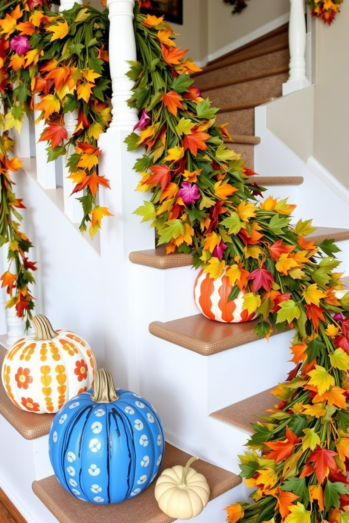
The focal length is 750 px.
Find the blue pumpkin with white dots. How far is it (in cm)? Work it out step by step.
Position in the image: (106, 443)
Edge pixels: (99, 503), (108, 370)
Apparent span = √((108 − 99)² + (503 − 370)²) = 133 px
True span ≈ 30.9 cm
Depth = focal length × true span / apparent span = 750 × 30.9 / 133 = 174.2 cm
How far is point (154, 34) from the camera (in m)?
2.036
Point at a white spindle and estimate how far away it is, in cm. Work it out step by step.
Position in the image: (68, 182)
Edge pixels: (68, 112), (73, 222)
Apparent span = √((73 − 68)² + (222 − 112)²) = 110 px
True span ≈ 32.5 cm
Depth = focal length × true span / apparent span = 750 × 32.5 / 110 = 221.6 cm
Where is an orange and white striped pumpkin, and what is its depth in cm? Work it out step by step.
Position in the image: (219, 299)
Edge pixels: (195, 279), (247, 321)
Apparent span = √((247 − 195)² + (321 − 279)²) = 67 px
True span ≈ 17.6 cm
Depth = focal length × true span / apparent span = 750 × 17.6 / 67 = 197.0 cm
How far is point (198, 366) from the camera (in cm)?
191.4
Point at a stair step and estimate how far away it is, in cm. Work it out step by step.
Position in the image: (205, 334)
Edge pixels: (149, 330), (284, 330)
Apparent span = 284 − 149 = 135 px
True span ≈ 34.9 cm
Depth = focal length × true span / apparent span = 750 × 34.9 / 135 = 193.9 cm
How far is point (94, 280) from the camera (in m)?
2.211
